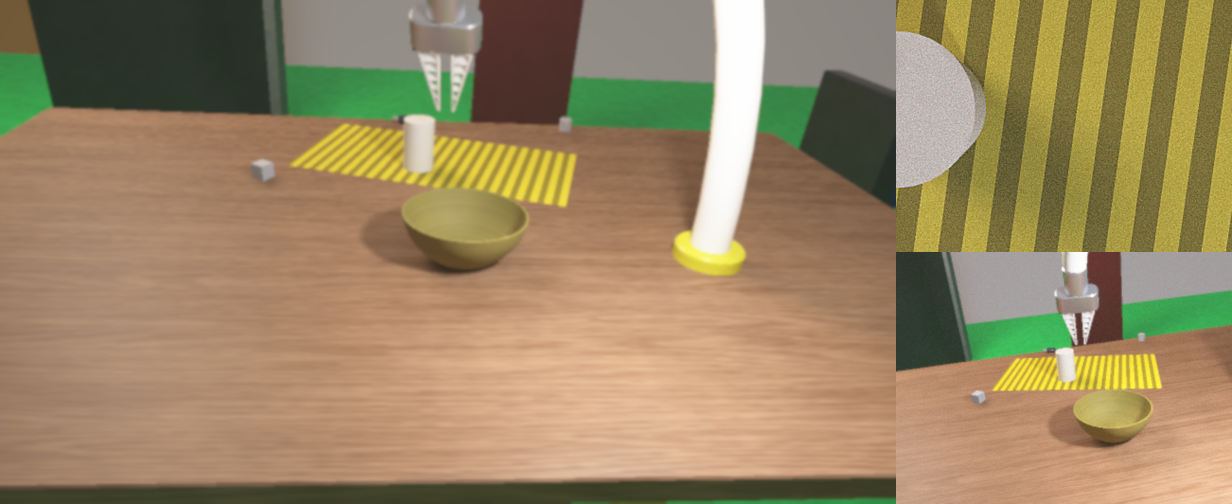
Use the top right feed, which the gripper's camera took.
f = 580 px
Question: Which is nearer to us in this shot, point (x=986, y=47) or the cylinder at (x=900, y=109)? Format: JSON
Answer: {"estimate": "cylinder at (x=900, y=109)"}

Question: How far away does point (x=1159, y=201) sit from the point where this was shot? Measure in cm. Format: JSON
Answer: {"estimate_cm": 27.7}

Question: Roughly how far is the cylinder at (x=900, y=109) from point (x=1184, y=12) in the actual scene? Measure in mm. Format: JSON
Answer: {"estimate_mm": 150}

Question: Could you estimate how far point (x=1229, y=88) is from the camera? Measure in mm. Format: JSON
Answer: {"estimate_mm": 279}

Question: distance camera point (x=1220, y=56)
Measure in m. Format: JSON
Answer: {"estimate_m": 0.278}

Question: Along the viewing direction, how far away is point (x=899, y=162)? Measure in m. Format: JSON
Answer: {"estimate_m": 0.184}

